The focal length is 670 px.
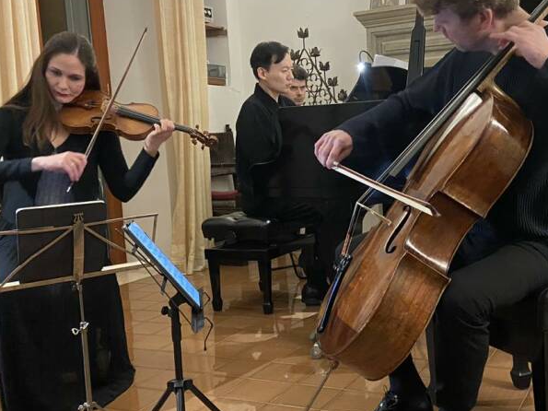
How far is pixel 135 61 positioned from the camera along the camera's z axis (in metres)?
4.88

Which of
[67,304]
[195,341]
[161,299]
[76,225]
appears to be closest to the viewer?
[76,225]

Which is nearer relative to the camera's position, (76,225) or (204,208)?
(76,225)

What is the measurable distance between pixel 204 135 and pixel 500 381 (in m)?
1.40

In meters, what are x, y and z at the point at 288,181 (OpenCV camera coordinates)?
(0.07, -0.11, 3.13)

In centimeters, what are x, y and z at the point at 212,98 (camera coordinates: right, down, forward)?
(-48, -84, 534)

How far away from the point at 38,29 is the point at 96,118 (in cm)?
163

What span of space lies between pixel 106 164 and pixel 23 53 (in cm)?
132

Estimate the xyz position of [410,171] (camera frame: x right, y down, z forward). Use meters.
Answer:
(0.37, -0.09, 1.78)

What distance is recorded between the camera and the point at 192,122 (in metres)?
4.76

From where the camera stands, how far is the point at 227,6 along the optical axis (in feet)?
18.5

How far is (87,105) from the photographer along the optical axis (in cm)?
239

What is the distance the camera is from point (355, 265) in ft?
5.34

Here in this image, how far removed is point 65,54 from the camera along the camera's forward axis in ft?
7.51

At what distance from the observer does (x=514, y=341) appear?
1666 millimetres

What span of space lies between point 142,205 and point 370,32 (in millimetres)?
2149

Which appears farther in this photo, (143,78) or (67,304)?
(143,78)

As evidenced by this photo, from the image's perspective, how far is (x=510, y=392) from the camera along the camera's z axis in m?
2.17

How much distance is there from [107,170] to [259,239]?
1.06 m

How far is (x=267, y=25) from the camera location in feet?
18.5

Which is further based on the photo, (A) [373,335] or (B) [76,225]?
(B) [76,225]

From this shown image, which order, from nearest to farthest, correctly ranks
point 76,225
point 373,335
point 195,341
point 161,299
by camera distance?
point 373,335 → point 76,225 → point 195,341 → point 161,299

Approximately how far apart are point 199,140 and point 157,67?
2347 millimetres
